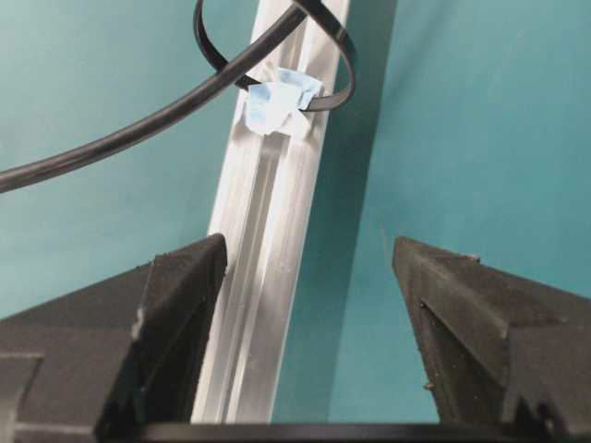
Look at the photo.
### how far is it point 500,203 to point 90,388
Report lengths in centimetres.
about 17.9 cm

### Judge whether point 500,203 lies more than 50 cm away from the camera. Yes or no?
no

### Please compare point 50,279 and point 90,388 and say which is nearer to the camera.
point 90,388

